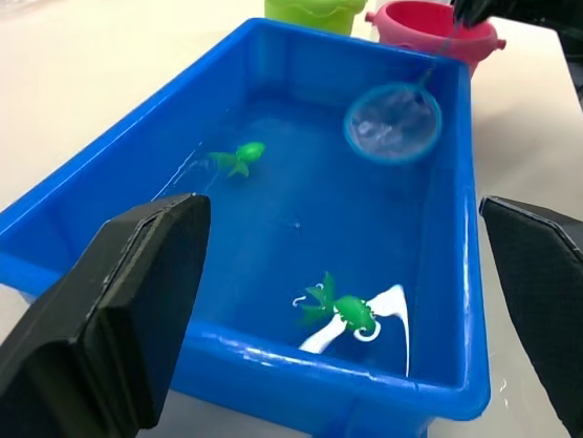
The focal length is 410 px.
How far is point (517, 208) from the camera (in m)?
0.088
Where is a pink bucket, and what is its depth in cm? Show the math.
Location: (413, 33)
Edge pixels: (379, 11), (492, 52)
Size in the image = sqrt((492 - 379)^2 + (52 - 11)^2) = 120 px
Actual size ≈ 11.0 cm
Distance from the camera = focal length * actual size / size in the image = 410 * 11.0 / 120 = 37.6 cm
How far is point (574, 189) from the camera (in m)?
0.368
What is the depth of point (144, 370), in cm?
6.3
